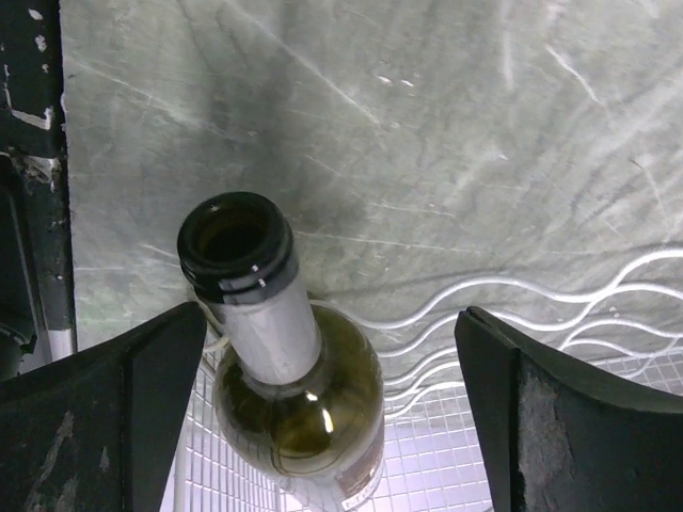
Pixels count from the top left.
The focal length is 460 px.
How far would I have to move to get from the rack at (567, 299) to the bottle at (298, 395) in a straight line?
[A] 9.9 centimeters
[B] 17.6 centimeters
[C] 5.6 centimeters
B
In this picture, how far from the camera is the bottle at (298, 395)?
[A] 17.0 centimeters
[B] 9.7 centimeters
A
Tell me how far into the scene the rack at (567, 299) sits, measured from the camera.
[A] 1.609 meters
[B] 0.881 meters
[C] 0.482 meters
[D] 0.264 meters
D
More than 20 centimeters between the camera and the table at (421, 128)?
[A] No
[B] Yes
A
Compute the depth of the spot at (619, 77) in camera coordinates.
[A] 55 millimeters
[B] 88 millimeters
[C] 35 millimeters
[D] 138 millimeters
D
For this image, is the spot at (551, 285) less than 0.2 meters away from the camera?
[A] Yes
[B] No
B
